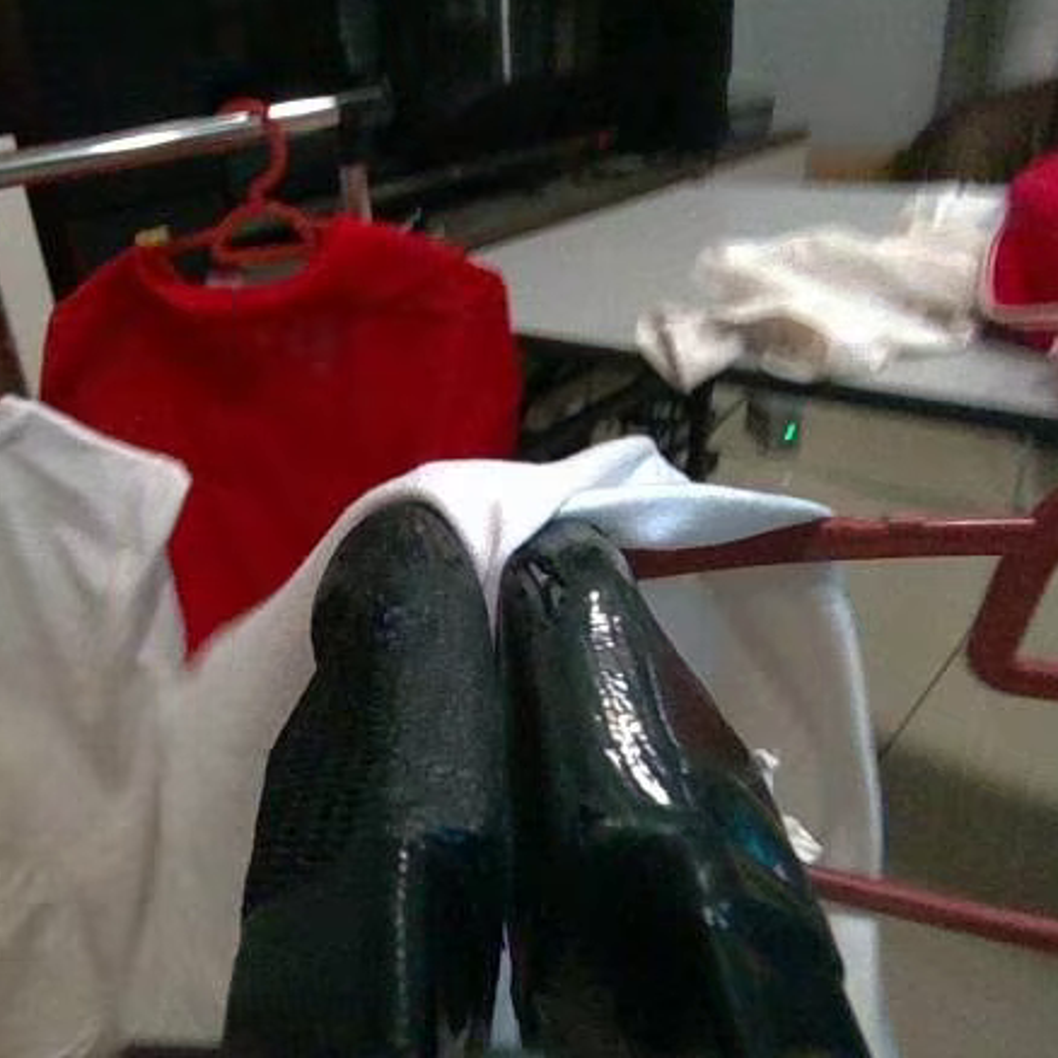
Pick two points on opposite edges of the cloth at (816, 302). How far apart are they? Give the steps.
Real size ~ 25.7 cm
Opposite edges: (640, 346), (978, 263)
Apparent size = sqrt((978 - 640)**2 + (346 - 263)**2) = 348 px
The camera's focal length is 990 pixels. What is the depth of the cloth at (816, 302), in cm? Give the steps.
Depth = focal length * real size / apparent size = 990 * 25.7 / 348 = 73.1 cm
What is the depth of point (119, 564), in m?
0.570
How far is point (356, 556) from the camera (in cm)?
8.1
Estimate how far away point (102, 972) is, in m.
0.675
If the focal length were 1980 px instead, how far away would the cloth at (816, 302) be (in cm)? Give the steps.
Depth = focal length * real size / apparent size = 1980 * 25.7 / 348 = 146.2 cm
